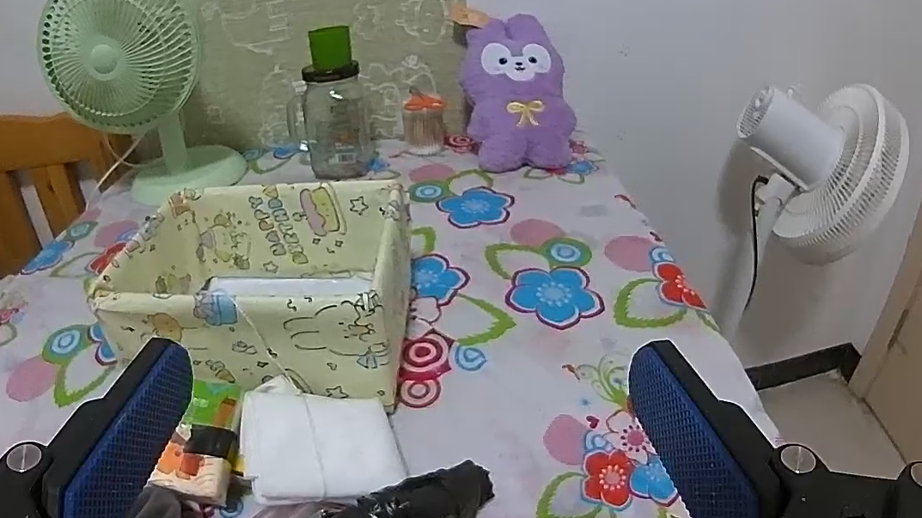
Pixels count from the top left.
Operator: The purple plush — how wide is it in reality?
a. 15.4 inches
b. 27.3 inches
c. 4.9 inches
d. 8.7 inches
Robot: c
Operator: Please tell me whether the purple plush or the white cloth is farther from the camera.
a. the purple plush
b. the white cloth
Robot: a
